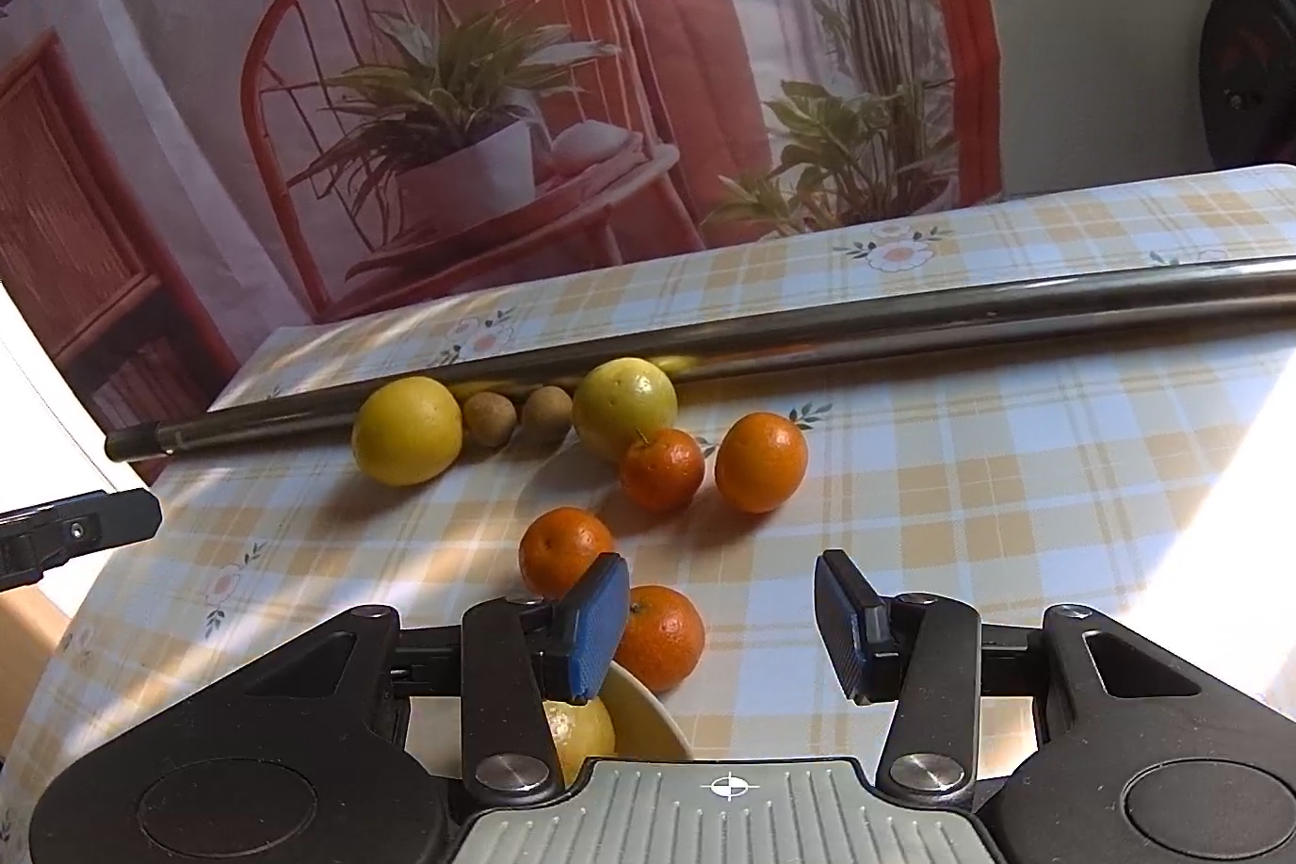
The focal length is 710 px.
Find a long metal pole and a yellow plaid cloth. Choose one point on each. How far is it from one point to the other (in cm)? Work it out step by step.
Long metal pole: pixel (923, 323), depth ≈ 30.7 cm
Yellow plaid cloth: pixel (1279, 497), depth ≈ 20.6 cm
Gap in the image plane ≈ 14.3 cm
Depth gap = 30.7 − 20.6 = 10.1 cm
Distance = √(gap in the image plane² + depth gap²) = √(14.3² + 10.1²) = 17.5 cm
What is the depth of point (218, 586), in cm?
32.7
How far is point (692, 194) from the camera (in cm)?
77.9
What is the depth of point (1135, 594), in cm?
20.3
